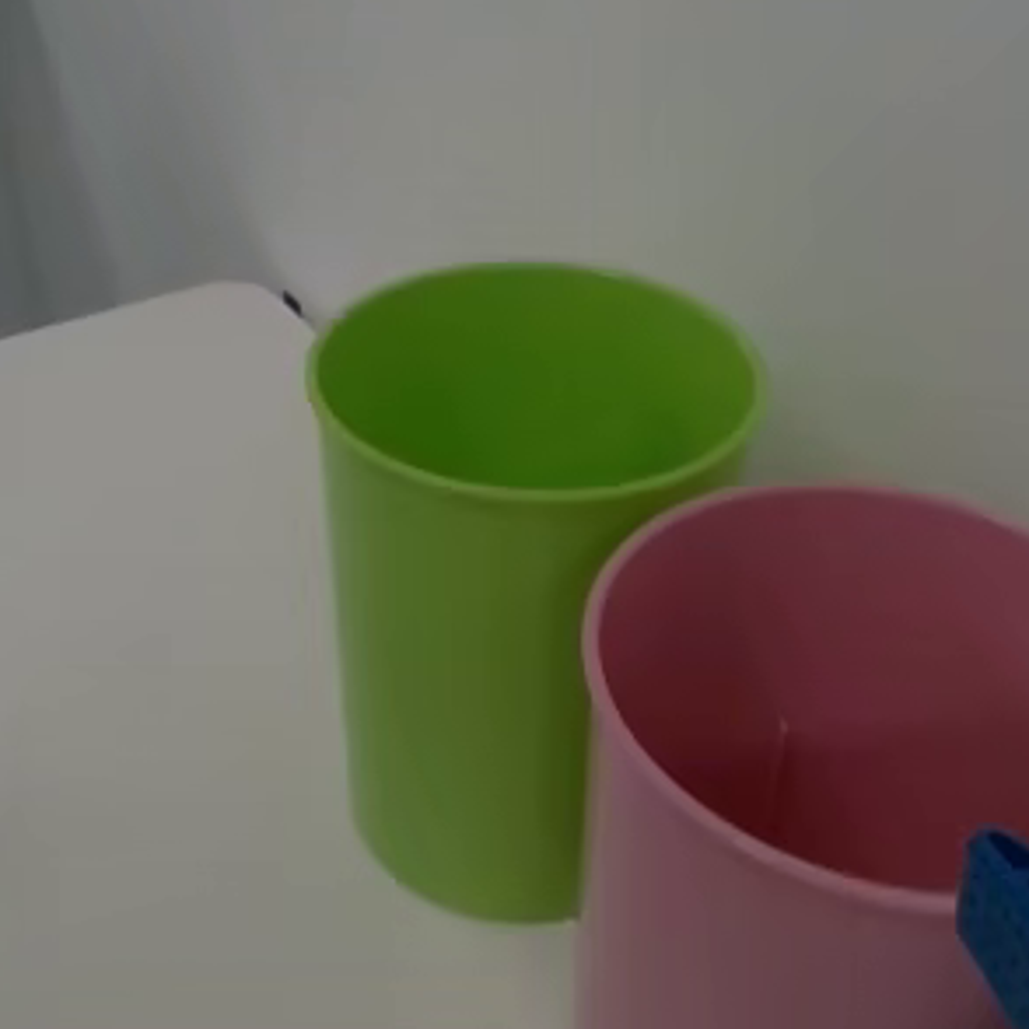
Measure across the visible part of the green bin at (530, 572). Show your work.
Real size ≈ 25.5 cm
Edges: (364, 838), (578, 268)
Apparent size = √((578 − 364)² + (838 − 268)²) = 609 px
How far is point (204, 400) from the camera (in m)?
0.894
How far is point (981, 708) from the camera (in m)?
0.444
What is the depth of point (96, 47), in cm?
121.8
